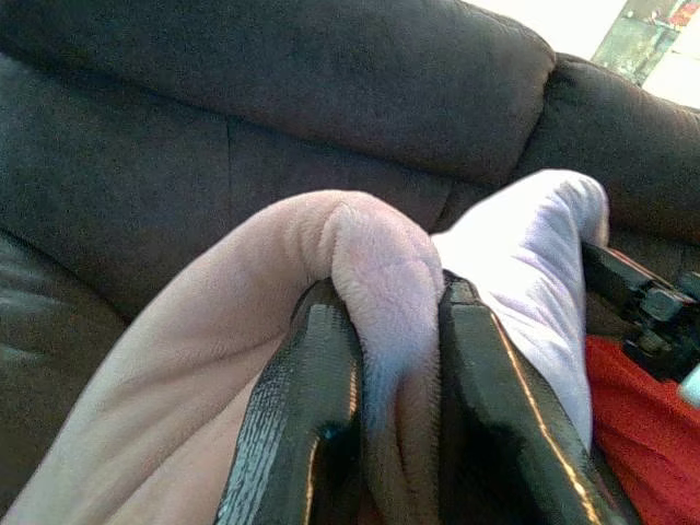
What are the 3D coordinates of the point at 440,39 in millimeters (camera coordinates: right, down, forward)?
(99, -255, 507)

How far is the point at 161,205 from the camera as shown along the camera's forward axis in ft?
1.55

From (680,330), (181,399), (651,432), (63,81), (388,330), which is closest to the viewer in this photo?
(388,330)

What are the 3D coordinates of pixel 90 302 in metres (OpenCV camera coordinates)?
(-0.286, 0.046, 0.471)

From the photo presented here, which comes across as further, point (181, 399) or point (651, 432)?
point (651, 432)

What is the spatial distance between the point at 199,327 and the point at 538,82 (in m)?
0.63

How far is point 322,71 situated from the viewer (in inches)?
18.75

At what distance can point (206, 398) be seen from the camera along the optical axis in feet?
0.35

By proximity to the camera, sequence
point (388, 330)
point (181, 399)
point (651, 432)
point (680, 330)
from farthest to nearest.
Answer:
point (651, 432) > point (680, 330) > point (181, 399) > point (388, 330)

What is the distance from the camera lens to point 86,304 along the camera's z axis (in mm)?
465

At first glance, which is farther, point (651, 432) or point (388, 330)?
point (651, 432)

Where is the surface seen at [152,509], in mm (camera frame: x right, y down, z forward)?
(-40, 49, 86)

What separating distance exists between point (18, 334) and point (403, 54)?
479mm

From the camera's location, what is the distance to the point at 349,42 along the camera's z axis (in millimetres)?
471

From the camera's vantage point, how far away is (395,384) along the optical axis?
6.6cm

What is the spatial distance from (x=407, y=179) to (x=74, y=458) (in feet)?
1.73

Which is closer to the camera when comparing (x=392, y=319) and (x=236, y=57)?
(x=392, y=319)

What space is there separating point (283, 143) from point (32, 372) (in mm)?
335

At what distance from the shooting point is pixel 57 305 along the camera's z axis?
1.441 ft

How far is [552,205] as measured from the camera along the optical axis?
0.26m

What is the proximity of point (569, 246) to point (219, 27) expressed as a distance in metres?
0.38

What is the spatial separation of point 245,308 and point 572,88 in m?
0.67

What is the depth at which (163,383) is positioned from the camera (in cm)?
10.7
